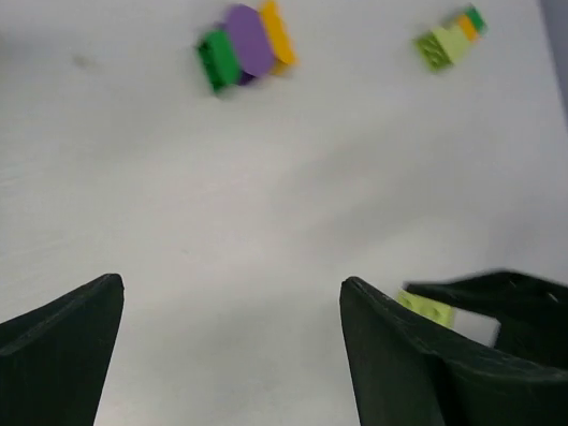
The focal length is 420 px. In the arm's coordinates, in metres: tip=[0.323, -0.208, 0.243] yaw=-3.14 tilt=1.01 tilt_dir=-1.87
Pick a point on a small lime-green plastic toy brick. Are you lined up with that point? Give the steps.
Small lime-green plastic toy brick: at (447, 312)
Spot straight below the gripper: (122, 269)
Gap right in the picture ≈ 0.154 m
Gap up in the picture ≈ -0.021 m
Picture right, in the arm's axes = (cos(yaw), sin(yaw)) = (cos(-3.14), sin(-3.14)) = (-1.000, -0.002)
Picture up, in the arm's axes = (-sin(yaw), cos(yaw)) = (0.002, -1.000)
Move = gap right × picture right + gap up × picture up = 0.154 × (-1.000, -0.002) + (-0.021) × (0.002, -1.000) = (-0.154, 0.021) m
New position = tip + move = (0.323, -0.208) + (-0.154, 0.021) = (0.169, -0.187) m
Length of the move = √((-0.154)² + 0.021²) = 0.155 m
Lined up (within 0.02 m)? 0.155 ≥ 0.02, so no
